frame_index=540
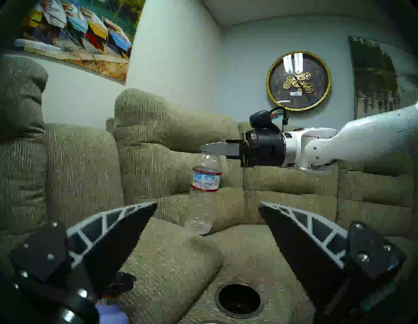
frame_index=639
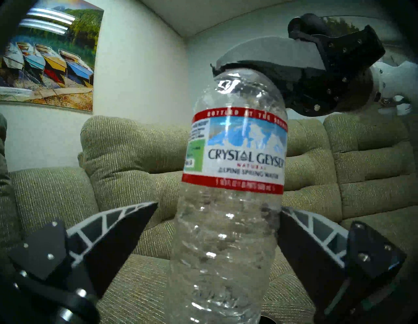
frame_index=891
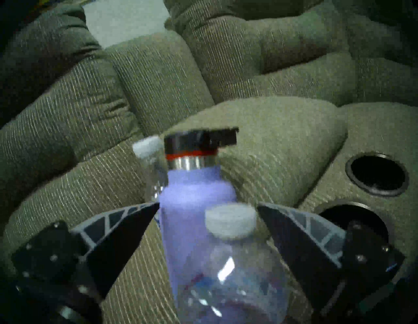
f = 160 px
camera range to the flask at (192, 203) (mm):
113
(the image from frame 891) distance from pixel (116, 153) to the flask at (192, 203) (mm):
305
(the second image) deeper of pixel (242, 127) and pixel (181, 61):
pixel (181, 61)
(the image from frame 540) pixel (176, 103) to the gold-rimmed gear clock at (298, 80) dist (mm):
1134
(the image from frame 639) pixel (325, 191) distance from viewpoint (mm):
831
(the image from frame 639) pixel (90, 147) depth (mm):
553
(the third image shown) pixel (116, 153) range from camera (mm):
343
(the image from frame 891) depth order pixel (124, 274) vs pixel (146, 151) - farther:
pixel (124, 274)
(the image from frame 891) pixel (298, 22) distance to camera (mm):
475
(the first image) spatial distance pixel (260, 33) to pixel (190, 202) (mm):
2017
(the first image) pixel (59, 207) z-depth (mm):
398
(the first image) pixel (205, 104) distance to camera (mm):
1683
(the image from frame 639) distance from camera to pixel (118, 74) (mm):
1002
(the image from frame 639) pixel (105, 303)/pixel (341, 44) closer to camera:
pixel (341, 44)
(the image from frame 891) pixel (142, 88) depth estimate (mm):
459
